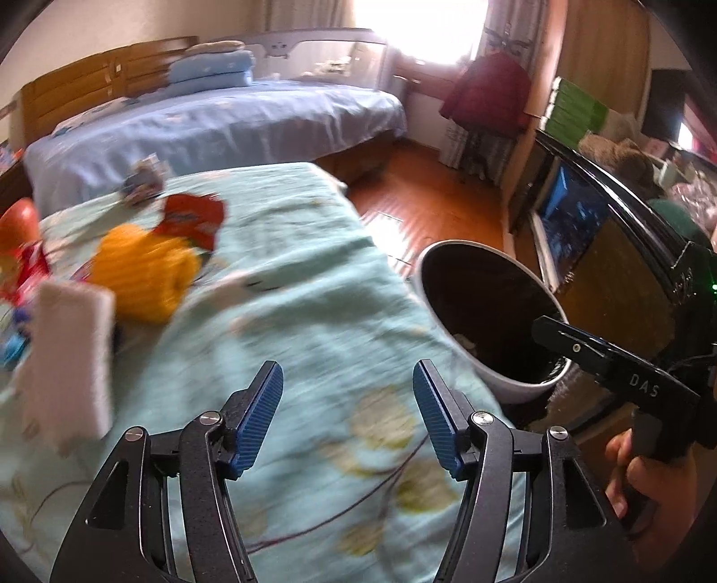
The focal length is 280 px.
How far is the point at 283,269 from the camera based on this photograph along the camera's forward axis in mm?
201

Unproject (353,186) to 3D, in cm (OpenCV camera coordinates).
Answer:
(4.5, -58.3, 140.6)

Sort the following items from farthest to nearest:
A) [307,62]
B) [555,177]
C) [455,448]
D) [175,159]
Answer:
[307,62], [555,177], [175,159], [455,448]

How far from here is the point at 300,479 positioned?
11.1 cm

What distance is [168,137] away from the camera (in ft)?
1.283

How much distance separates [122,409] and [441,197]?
171.7cm

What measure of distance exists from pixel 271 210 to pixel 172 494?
0.251 metres

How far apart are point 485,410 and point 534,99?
1.889 metres

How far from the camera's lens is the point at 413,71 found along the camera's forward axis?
178.9 centimetres

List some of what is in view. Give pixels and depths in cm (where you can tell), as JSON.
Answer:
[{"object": "teal floral blanket", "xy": [291, 278], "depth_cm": 20.1}, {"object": "red wrapper", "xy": [193, 217], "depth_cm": 18.0}, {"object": "white packet", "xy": [67, 354]}, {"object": "blue sheet", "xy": [215, 121], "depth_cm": 47.9}, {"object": "dark cabinet", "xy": [628, 251]}, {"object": "small blue-and-white wrapper", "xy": [144, 179], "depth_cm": 24.6}]

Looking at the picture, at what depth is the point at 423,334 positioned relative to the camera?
0.177 m

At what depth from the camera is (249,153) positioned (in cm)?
58.3

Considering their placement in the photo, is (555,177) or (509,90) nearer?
(555,177)

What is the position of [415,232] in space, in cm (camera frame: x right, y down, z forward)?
(31.2, -27.6, 118.2)

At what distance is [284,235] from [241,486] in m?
0.199

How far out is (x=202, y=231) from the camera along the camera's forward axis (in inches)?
7.58

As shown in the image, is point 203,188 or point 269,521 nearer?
point 269,521

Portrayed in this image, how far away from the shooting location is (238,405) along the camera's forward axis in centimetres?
8.2
